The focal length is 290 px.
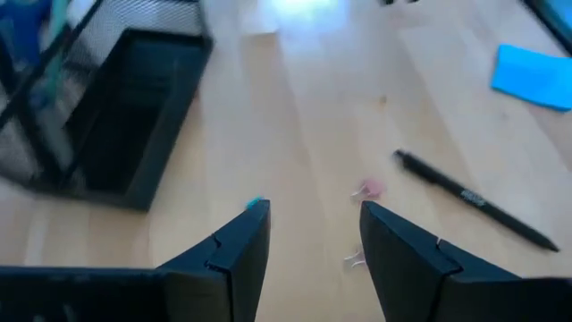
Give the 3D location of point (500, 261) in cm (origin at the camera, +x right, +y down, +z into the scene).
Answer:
(16.6, 7.6, 22.4)

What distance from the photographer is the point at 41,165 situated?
20.9 cm

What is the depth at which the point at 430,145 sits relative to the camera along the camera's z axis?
0.273 meters

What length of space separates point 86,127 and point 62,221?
3.09 inches

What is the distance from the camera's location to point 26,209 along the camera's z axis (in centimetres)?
23.5

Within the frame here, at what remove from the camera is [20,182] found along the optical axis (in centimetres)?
22.5

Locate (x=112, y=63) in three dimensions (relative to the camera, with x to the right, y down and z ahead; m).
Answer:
(-0.186, -0.107, 0.303)

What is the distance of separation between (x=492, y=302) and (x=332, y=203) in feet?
0.651

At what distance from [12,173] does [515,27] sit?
1.747 ft

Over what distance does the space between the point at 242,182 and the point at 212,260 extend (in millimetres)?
190

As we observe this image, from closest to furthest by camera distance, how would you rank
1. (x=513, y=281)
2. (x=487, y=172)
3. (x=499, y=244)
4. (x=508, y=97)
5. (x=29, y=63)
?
(x=513, y=281) < (x=29, y=63) < (x=499, y=244) < (x=487, y=172) < (x=508, y=97)

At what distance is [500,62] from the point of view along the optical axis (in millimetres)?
321

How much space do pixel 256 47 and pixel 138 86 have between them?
0.133 meters

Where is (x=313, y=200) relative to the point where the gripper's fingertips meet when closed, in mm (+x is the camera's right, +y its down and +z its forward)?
(11, 12, 135)

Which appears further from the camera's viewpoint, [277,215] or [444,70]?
[444,70]

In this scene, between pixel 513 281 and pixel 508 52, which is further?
pixel 508 52

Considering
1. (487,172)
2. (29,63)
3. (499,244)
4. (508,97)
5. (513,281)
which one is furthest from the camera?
(508,97)

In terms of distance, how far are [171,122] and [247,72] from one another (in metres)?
0.102

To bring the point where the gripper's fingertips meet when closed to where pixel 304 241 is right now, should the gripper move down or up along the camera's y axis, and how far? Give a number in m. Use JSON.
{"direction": "down", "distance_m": 0.042}

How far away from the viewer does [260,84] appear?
11.94 inches

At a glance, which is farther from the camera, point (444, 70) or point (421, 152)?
point (444, 70)

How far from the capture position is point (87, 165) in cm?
23.3

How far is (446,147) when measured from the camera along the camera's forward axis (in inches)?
10.71

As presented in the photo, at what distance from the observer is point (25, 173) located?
0.209 m

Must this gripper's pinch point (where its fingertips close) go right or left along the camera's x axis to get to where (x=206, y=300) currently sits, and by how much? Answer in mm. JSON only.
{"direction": "left", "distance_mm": 25}

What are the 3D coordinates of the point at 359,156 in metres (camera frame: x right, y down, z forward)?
(0.065, -0.007, 0.266)

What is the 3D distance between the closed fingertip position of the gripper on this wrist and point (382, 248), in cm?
2.9
